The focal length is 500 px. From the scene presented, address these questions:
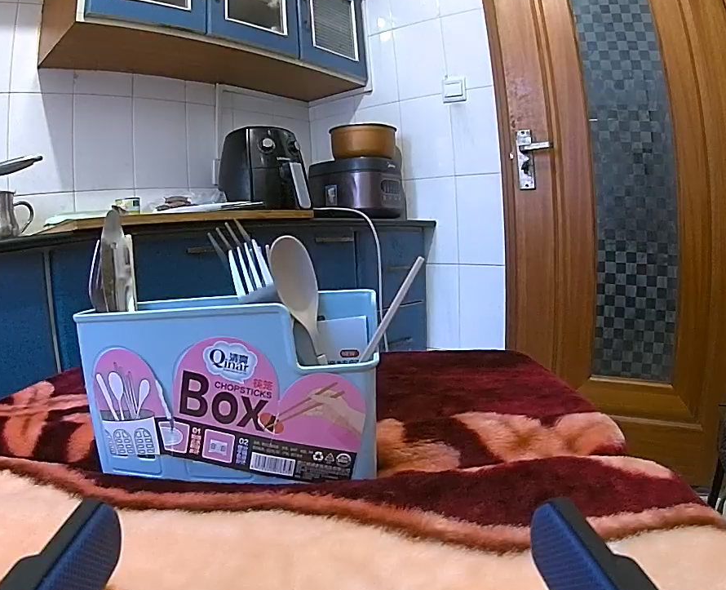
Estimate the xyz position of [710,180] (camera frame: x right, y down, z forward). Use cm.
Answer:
(97.3, -35.0, 113.0)

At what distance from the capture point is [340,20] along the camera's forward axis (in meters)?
1.63

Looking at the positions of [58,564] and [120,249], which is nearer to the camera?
[58,564]

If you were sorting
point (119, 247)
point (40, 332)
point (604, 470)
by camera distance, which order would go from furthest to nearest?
point (40, 332)
point (119, 247)
point (604, 470)

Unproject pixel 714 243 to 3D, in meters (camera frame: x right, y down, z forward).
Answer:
(0.981, -0.176, 1.145)

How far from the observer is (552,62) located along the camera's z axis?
4.287ft

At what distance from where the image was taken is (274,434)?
0.908 feet

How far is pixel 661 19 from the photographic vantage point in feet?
3.68

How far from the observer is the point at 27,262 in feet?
2.27

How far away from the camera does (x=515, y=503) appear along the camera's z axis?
24.0cm

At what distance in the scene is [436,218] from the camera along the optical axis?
66.85 inches

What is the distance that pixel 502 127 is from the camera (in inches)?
57.87

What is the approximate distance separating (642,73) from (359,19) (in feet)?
3.41

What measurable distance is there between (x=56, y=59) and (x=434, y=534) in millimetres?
1436

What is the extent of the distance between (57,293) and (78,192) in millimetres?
617

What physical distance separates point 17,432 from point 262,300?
263 millimetres

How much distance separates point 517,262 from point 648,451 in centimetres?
69.8

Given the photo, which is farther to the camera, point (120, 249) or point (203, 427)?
point (120, 249)

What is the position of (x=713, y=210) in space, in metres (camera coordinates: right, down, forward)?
(0.979, -0.269, 1.138)

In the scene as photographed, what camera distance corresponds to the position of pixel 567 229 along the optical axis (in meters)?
1.36

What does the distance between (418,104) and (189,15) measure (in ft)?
2.77

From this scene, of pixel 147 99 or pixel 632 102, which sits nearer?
pixel 632 102

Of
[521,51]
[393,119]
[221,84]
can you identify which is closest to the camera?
[521,51]
